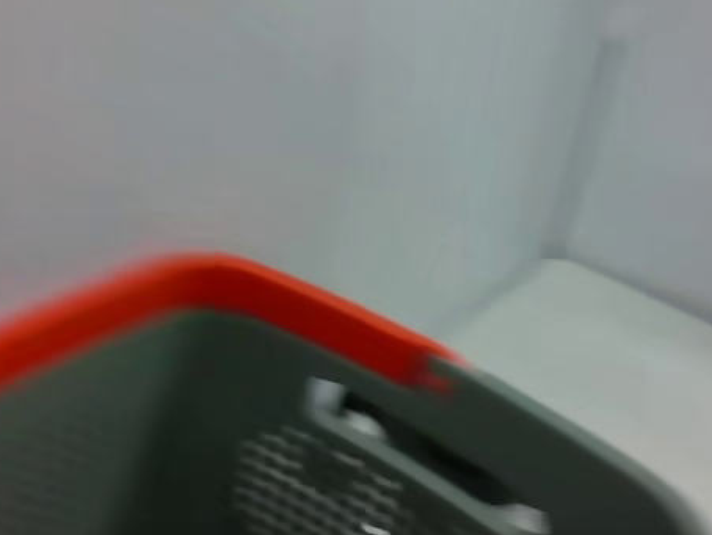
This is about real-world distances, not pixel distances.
Tell me the distance between the point at (x=273, y=187) and the point at (x=541, y=374). Reply in plain English.
Answer:
Straight line: 32 centimeters.
Checking: how far is the point at (x=421, y=181) from the point at (x=320, y=76)? Reply in plain English.
Answer:
Close to 17 centimeters.
What is the direct line distance between the point at (x=388, y=2) and the point at (x=118, y=502)? Reply in plain English.
Answer:
The distance is about 30 centimeters.
Camera distance of the point at (x=273, y=187)? Reply in plain English.
Answer:
About 51 centimeters from the camera.
